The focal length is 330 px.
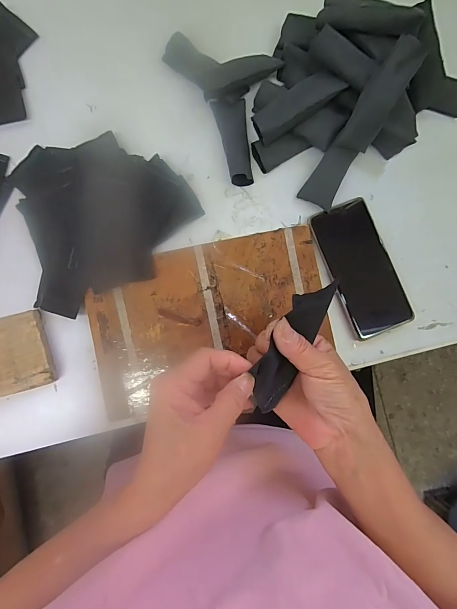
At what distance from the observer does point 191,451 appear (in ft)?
0.699

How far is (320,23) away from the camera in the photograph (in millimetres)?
354

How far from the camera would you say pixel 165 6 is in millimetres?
415

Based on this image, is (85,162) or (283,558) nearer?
(283,558)

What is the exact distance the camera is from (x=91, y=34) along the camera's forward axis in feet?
1.320

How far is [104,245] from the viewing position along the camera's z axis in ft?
1.233

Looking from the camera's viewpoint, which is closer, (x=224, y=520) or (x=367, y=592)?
(x=367, y=592)

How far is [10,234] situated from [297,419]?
37.9cm

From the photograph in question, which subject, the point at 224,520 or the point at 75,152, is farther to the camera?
the point at 75,152

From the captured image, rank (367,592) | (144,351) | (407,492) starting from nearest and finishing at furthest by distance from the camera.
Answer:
1. (367,592)
2. (407,492)
3. (144,351)

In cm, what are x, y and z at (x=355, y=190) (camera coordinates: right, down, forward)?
(16.2, -14.5, 41.6)

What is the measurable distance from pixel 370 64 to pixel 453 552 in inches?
17.79

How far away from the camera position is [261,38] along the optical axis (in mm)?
414

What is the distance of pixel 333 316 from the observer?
1.282ft

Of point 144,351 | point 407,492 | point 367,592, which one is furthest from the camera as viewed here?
point 144,351

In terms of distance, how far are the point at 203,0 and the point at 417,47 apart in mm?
286

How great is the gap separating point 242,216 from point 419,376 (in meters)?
1.120

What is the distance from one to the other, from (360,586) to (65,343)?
349 mm

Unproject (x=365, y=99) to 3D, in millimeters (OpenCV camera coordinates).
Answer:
(141, -211, 337)

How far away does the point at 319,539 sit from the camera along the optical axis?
0.239 metres

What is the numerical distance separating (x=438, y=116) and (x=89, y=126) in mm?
440

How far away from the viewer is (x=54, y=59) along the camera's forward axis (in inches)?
15.71

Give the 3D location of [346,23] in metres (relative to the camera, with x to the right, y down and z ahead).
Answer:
(0.125, -0.298, 0.347)
